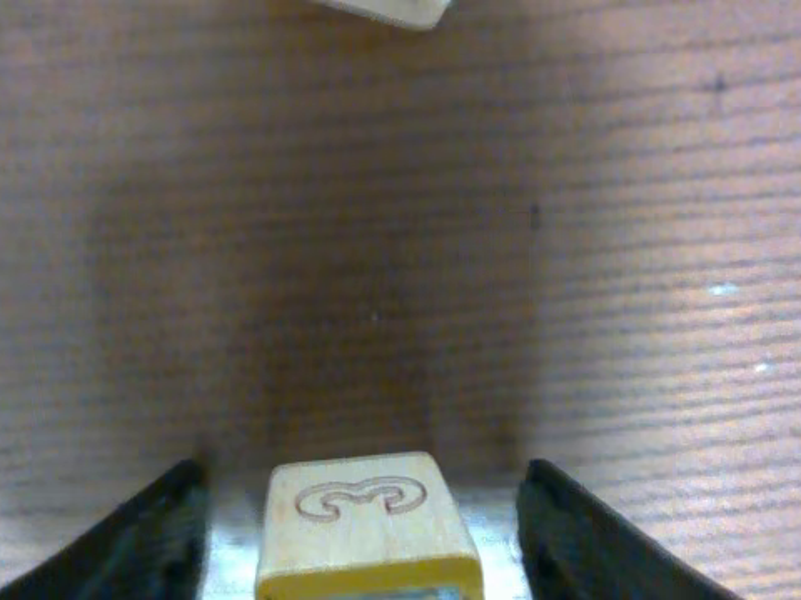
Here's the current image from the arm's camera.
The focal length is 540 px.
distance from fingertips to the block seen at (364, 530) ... 19 mm
